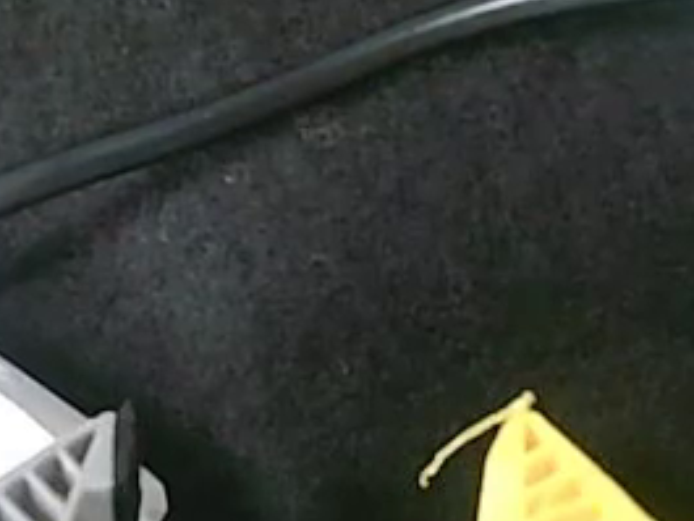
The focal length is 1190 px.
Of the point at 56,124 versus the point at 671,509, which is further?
the point at 56,124

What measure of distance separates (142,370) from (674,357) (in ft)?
0.206

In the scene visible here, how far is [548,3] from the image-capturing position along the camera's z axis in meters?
0.144

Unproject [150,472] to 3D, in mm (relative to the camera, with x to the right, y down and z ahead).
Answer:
(-25, 27, 148)

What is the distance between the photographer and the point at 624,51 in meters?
0.144

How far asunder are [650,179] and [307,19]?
0.046 m

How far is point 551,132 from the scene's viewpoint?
0.144m

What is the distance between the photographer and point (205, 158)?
0.152 meters

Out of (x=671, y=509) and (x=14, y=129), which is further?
(x=14, y=129)

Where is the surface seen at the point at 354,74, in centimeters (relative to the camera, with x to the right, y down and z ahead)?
(0.1, -2.3, 14.9)

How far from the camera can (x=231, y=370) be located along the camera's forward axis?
147 mm

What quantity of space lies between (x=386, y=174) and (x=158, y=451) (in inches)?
1.76

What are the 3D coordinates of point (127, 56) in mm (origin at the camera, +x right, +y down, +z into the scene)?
(-29, -27, 157)

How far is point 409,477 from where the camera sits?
141mm

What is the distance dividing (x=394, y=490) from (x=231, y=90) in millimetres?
54

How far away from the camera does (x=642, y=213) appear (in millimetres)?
141

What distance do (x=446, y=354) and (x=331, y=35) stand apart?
43 millimetres

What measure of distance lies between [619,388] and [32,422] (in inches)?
2.59

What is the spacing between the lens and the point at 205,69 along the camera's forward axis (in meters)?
0.154

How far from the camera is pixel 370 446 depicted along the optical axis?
142mm
